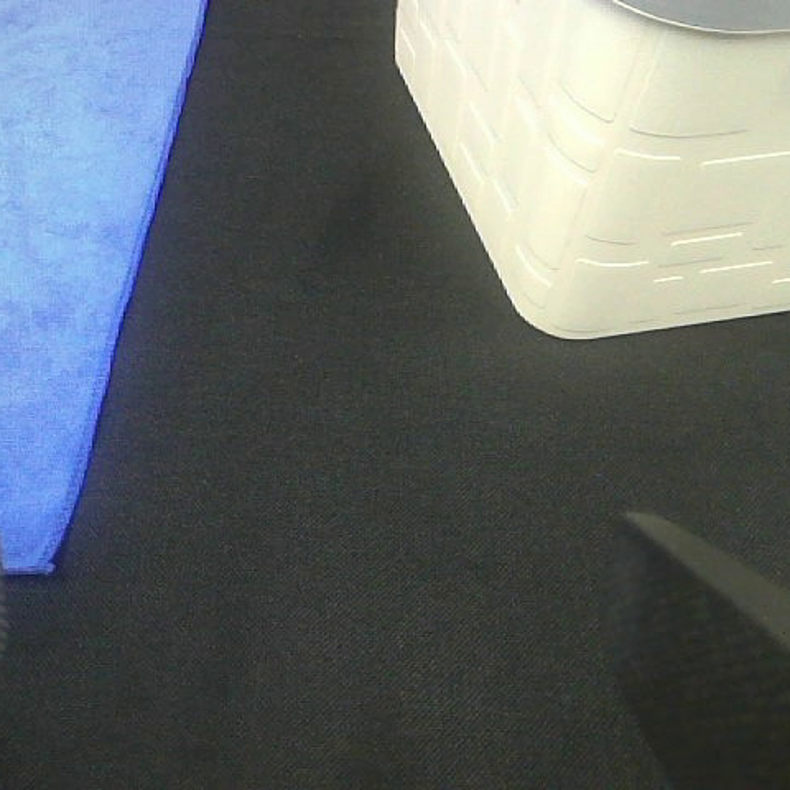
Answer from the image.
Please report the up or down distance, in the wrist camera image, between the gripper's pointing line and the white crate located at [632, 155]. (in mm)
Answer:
About 33 millimetres up.
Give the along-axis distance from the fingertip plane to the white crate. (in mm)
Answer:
235 millimetres forward.
